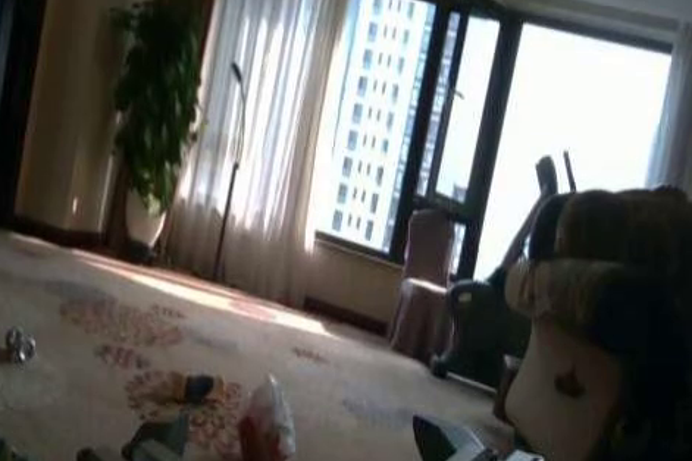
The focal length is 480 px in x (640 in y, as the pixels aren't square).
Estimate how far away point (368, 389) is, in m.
2.323
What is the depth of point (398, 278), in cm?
404.5
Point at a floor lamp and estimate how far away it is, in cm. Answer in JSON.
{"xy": [237, 72], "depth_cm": 398.4}
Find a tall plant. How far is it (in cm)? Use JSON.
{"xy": [156, 91], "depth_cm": 356.1}
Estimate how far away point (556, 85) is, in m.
3.991
